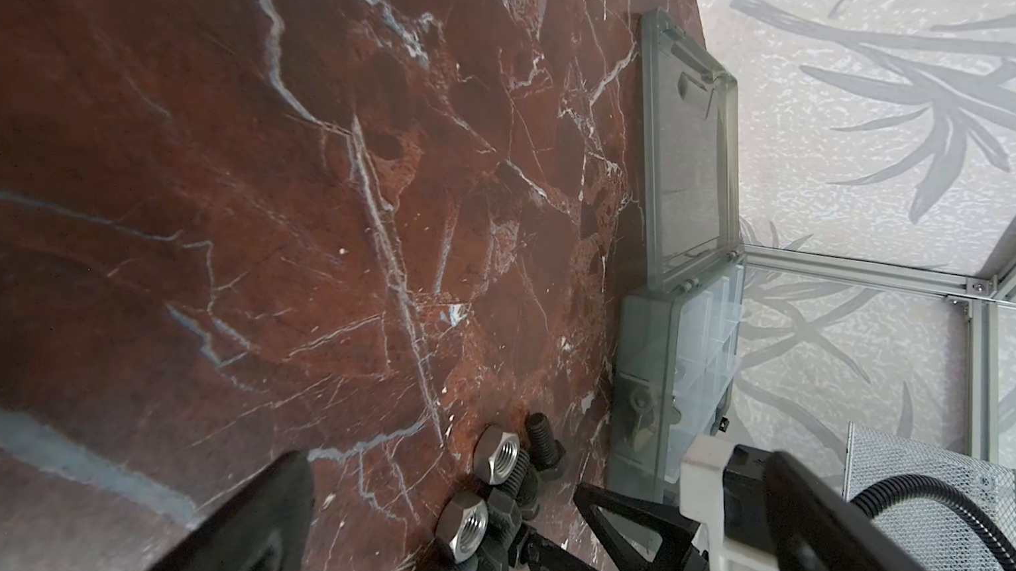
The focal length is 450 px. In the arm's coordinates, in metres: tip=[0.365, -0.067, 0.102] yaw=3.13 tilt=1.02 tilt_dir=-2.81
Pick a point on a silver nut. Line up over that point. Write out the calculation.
Silver nut: pixel (466, 516)
Going straight down, the gripper lands at: (295, 363)
Offset right in the picture ≈ 0.064 m
Offset up in the picture ≈ -0.095 m
Picture right, in the arm's axes = (cos(yaw), sin(yaw)) = (cos(3.13), sin(3.13)) = (-1.000, 0.012)
Picture up, in the arm's axes = (-sin(yaw), cos(yaw)) = (-0.012, -1.000)
Move = offset right × picture right + offset up × picture up = 0.064 × (-1.000, 0.012) + (-0.095) × (-0.012, -1.000) = (-0.063, 0.096) m
Target = tip + move = (0.365, -0.067) + (-0.063, 0.096) = (0.302, 0.029) m
Distance to move = √((-0.063)² + 0.096²) = 0.115 m
Lined up before the move (within 0.02 m)? 0.115 ≥ 0.02, so no
